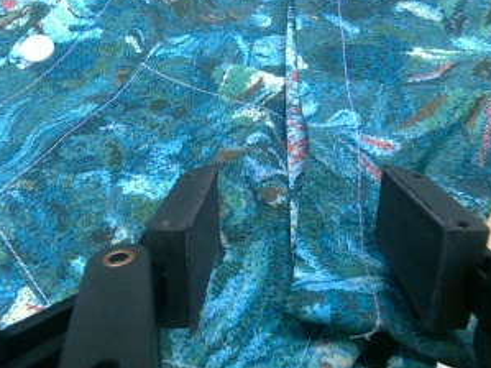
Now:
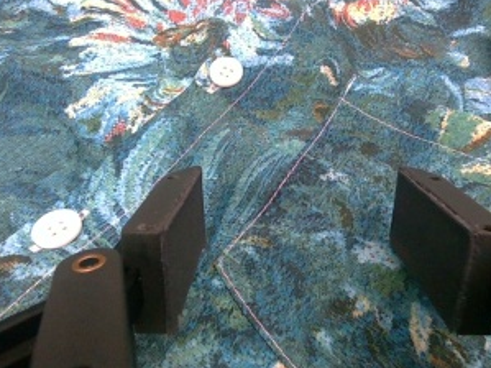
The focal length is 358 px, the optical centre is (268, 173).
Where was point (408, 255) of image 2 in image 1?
on the gripper
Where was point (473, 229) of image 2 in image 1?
on the gripper
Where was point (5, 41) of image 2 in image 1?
out of view
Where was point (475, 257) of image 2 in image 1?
on the gripper
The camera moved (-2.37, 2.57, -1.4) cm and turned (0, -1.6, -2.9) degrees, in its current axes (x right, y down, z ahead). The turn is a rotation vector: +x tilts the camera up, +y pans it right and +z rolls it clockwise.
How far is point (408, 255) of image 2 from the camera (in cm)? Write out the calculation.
Same point in image 1: it moves with the camera, so can't triangulate
Depth ≈ 8.3 cm
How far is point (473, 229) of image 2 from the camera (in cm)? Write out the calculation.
Same point in image 1: it moves with the camera, so can't triangulate
Depth ≈ 6.4 cm
